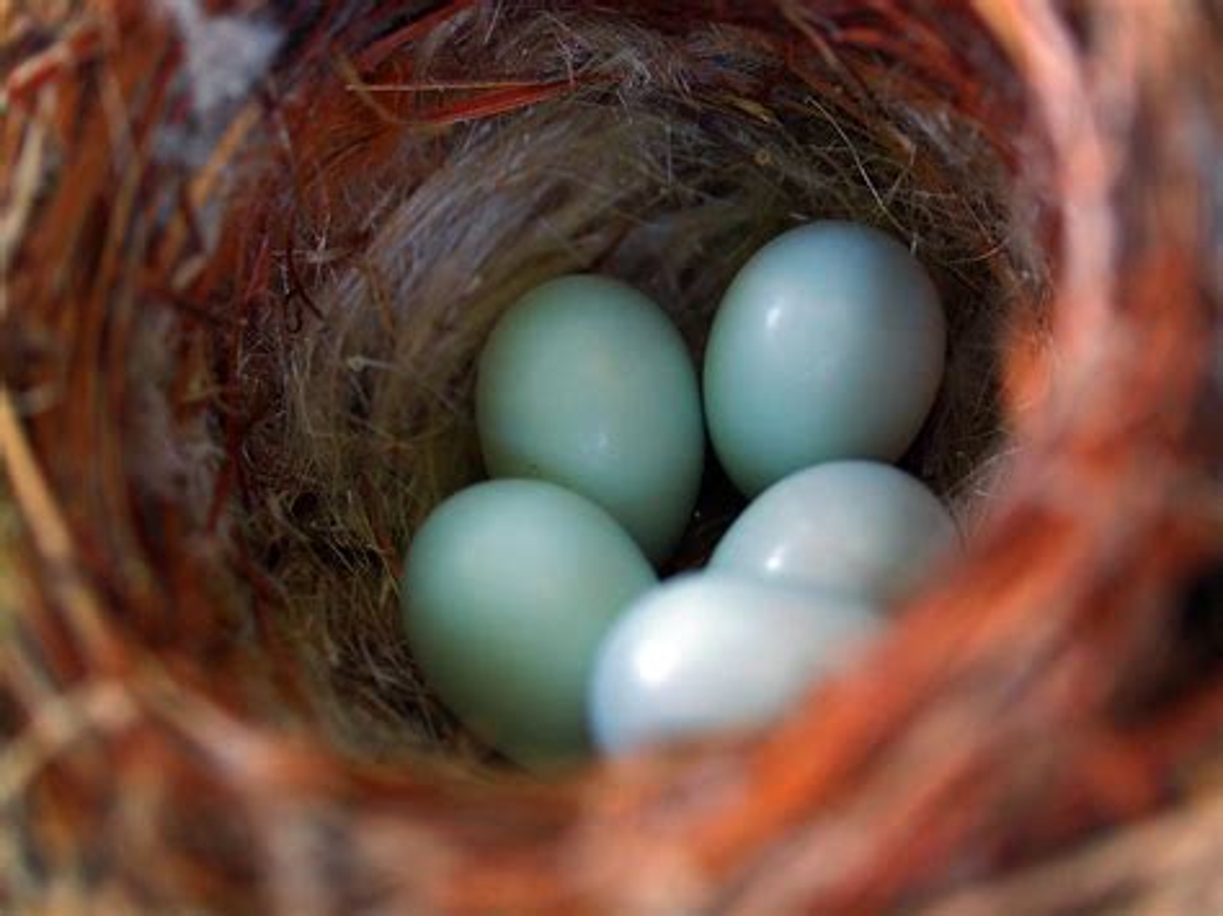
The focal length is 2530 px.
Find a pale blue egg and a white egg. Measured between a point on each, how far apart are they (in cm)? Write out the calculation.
Pale blue egg: pixel (597, 403), depth ≈ 16.8 cm
White egg: pixel (718, 656), depth ≈ 13.6 cm
Difference across the image ≈ 1.6 cm
Depth difference = 16.8 - 13.6 = 3.2 cm
Total distance = sqrt(difference across the image^2 + depth difference^2) = sqrt(1.6^2 + 3.2^2) = 3.6 cm
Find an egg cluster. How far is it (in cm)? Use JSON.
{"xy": [636, 481], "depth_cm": 16.8}
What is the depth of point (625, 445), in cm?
16.8
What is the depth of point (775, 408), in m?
0.164
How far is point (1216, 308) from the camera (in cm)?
12.9
